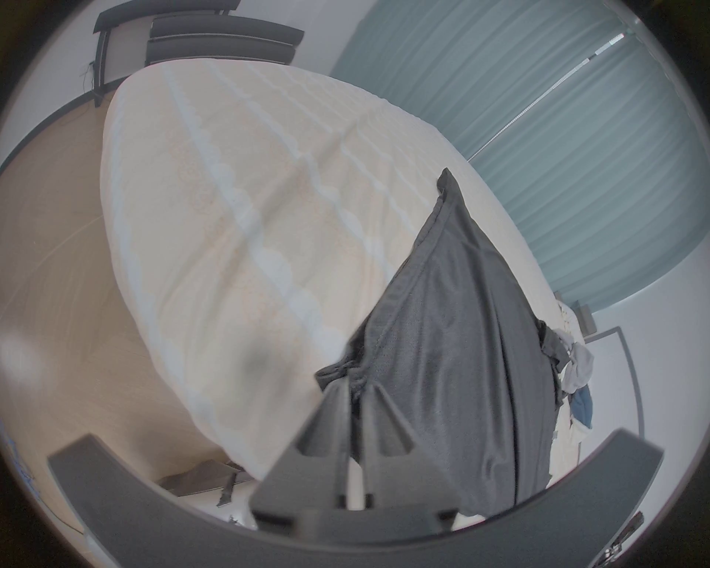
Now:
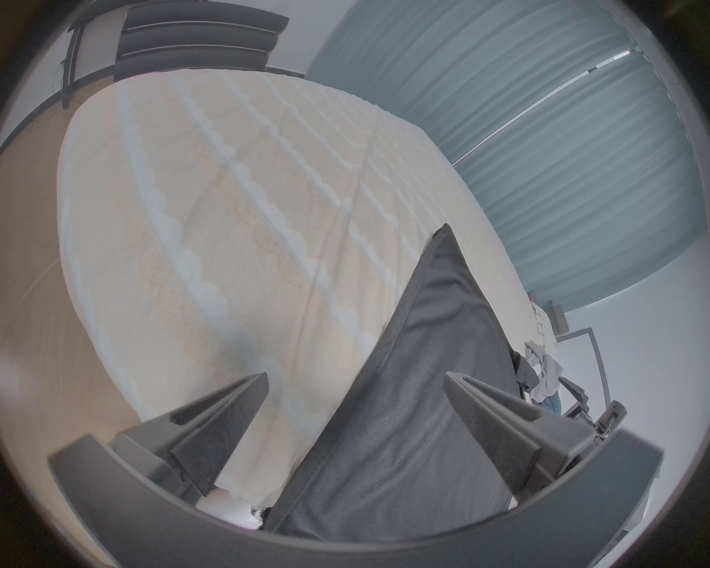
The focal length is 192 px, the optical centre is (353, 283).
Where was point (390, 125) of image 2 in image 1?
[397, 114]
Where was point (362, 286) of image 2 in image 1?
[348, 180]
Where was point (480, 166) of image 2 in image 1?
[494, 162]
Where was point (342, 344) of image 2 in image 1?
[319, 206]
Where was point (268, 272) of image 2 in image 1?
[261, 148]
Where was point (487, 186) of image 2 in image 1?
[503, 183]
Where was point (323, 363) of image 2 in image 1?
[294, 211]
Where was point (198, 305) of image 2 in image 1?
[198, 153]
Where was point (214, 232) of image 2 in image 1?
[225, 125]
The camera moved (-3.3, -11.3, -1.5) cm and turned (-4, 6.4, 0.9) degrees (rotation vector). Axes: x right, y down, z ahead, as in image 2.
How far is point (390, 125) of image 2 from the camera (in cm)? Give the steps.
Match in image 1: (397, 114)
Lens distortion: too large to triangulate
Depth by eye ~ 50.9 cm
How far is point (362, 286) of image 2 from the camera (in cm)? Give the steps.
Match in image 1: (348, 180)
Lens distortion: too large to triangulate
Depth by eye ~ 17.6 cm
